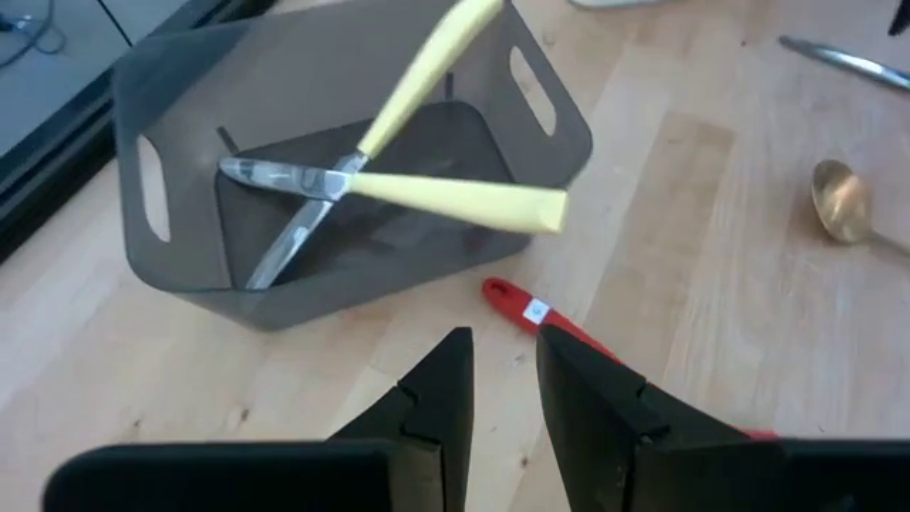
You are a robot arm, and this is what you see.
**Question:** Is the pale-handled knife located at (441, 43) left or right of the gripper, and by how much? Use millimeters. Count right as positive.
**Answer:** -20

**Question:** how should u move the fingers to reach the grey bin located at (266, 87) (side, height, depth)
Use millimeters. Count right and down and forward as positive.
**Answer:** [-121, -59, 184]

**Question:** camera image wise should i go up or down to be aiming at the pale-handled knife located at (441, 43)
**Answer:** up

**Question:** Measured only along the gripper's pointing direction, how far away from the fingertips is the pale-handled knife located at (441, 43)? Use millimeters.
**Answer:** 160

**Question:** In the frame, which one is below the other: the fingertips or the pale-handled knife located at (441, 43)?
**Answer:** the fingertips

